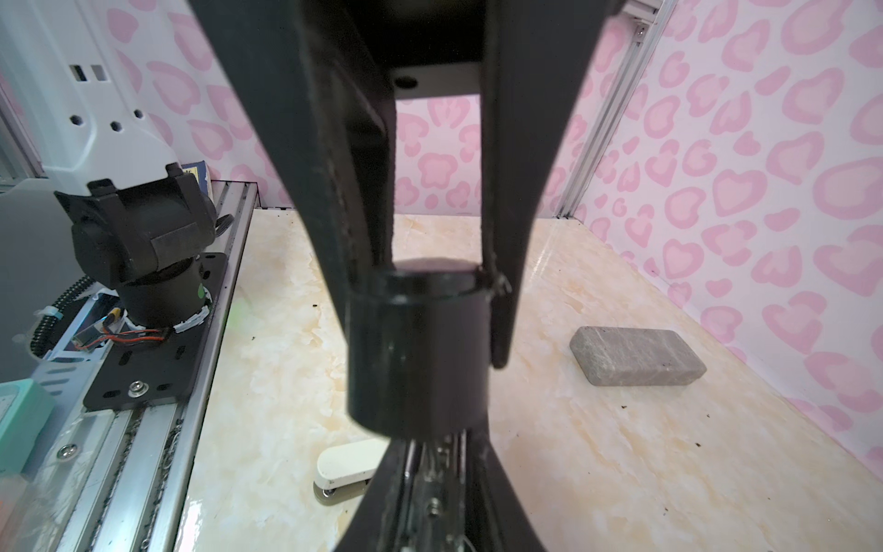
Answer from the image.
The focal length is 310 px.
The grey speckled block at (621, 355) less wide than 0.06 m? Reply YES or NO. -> NO
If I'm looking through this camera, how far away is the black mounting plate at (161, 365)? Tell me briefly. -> That's 0.282 m.
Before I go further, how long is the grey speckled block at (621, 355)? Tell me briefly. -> 0.165 m end to end.
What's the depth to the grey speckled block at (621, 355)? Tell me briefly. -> It's about 0.381 m away.
